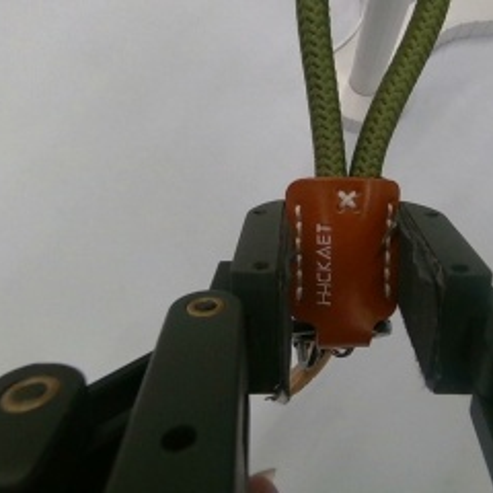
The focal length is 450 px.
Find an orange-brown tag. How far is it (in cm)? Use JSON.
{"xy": [342, 210], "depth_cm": 10.1}
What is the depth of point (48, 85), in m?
0.279
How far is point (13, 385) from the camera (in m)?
0.061
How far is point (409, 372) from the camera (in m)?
0.260
